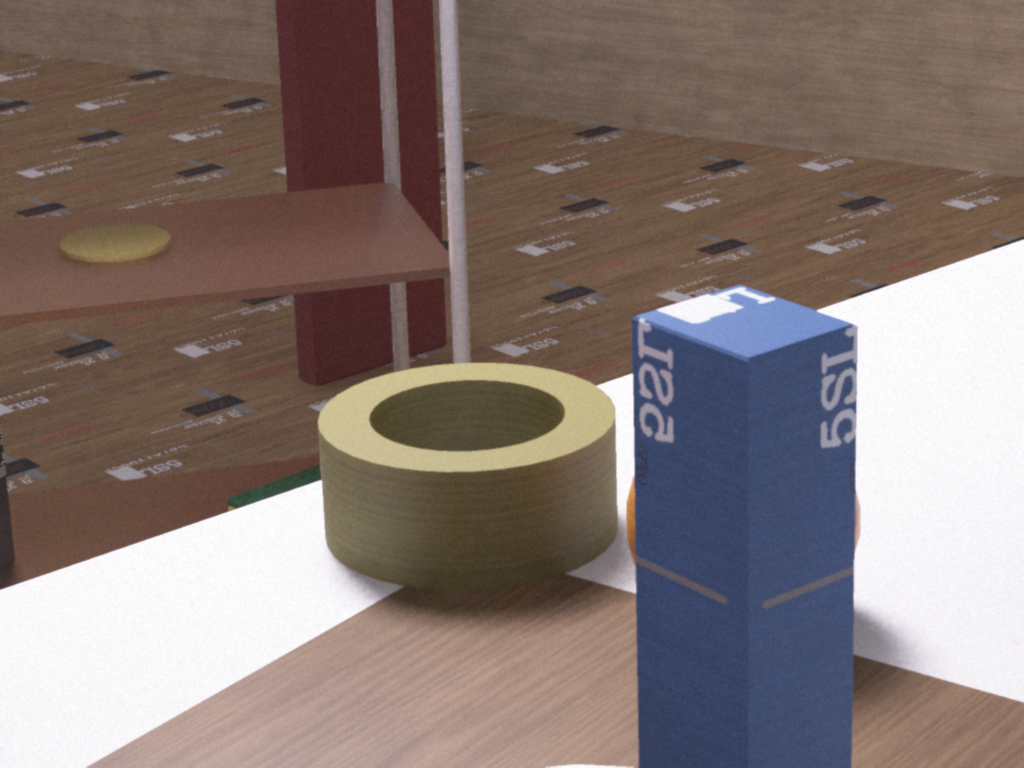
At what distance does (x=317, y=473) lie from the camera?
7.291ft

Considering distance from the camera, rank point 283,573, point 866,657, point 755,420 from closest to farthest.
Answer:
point 755,420
point 866,657
point 283,573

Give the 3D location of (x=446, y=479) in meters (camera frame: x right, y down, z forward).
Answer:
(-0.024, 0.035, 0.996)

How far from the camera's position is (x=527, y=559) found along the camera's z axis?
1011 millimetres

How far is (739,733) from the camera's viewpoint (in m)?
0.737

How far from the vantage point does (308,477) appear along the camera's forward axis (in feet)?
7.267

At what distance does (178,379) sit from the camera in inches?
126.85

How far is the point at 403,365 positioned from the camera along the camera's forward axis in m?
2.312

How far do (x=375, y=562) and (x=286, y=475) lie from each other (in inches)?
50.26

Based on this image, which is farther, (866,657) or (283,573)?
(283,573)

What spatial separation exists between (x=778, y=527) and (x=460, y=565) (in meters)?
0.304

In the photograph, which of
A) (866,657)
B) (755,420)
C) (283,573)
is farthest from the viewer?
(283,573)

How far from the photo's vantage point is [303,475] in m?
2.219

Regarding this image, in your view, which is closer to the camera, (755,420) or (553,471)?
(755,420)

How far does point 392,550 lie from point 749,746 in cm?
30.1

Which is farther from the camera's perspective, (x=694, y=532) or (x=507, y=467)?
(x=507, y=467)

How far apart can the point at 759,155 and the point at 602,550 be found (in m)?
3.052

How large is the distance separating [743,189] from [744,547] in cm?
319.6

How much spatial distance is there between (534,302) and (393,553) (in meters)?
2.438

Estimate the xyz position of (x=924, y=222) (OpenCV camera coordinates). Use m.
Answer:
(0.565, -0.221, 3.710)

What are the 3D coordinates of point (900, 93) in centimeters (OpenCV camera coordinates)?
(56.7, -42.4, 395.3)

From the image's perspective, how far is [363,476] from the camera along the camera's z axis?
39.80 inches

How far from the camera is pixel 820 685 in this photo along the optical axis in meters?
0.747
